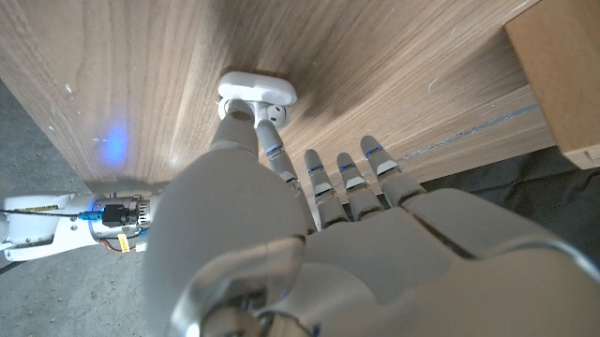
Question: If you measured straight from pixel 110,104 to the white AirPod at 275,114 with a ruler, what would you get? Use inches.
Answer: About 5.6 inches apart.

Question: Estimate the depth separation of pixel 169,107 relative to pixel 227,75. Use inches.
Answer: Pixel 169,107 is 1.3 inches farther back.

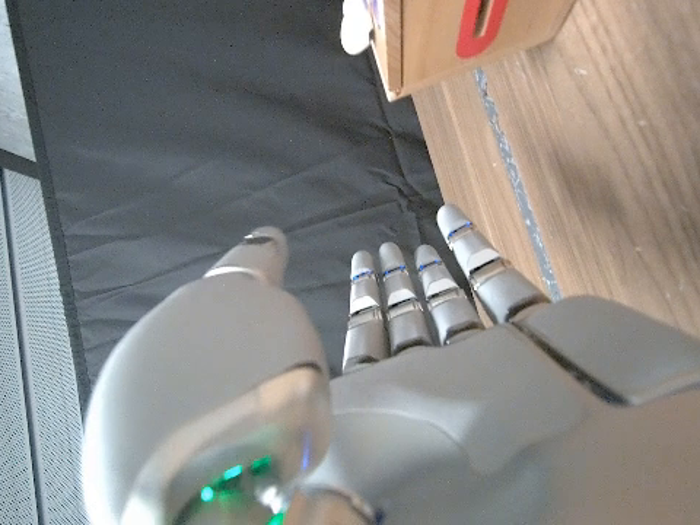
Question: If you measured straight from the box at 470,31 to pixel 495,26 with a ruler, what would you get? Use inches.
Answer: About 0.5 inches apart.

